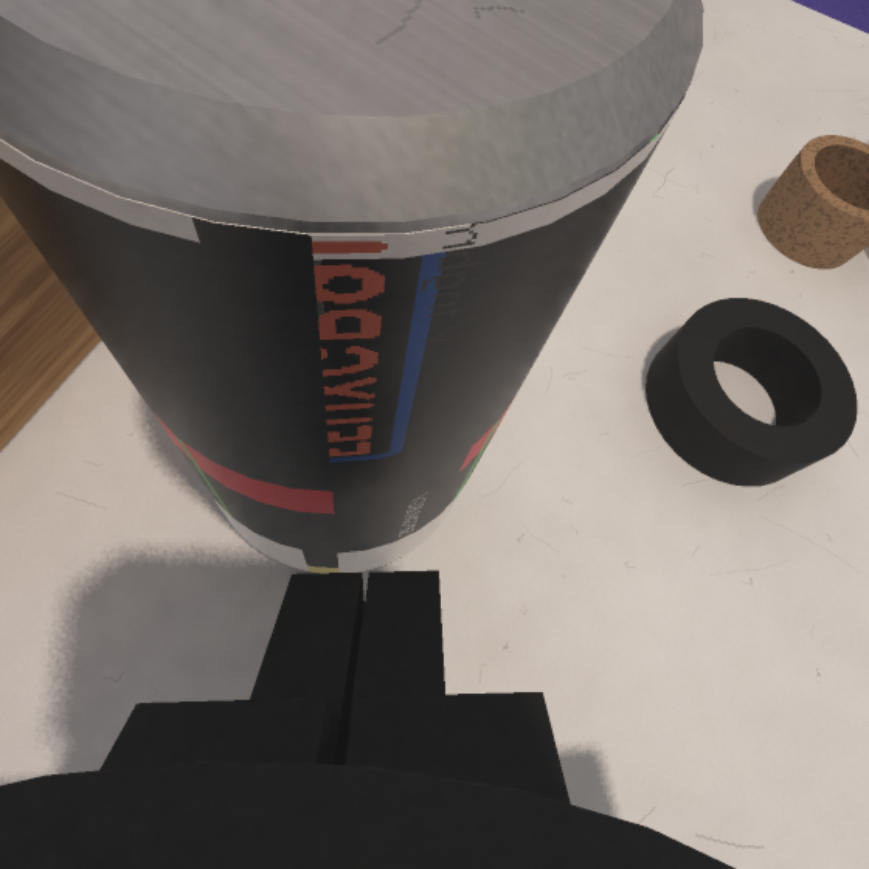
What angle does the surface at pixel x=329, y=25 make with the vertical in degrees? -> 90 deg
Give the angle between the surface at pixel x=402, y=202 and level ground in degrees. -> 45 deg
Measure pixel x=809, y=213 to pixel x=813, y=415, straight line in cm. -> 8 centimeters
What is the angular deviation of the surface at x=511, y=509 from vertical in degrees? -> 90 deg
